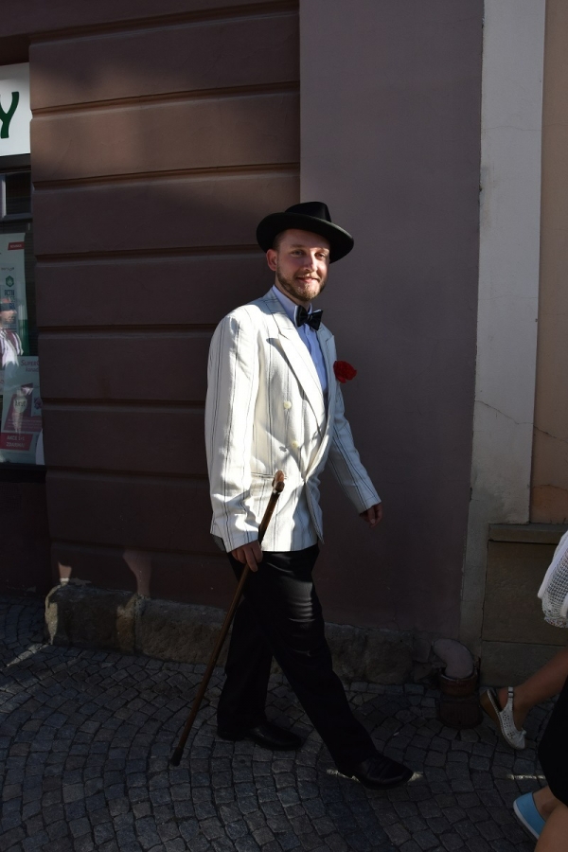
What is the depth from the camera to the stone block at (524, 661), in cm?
332.6
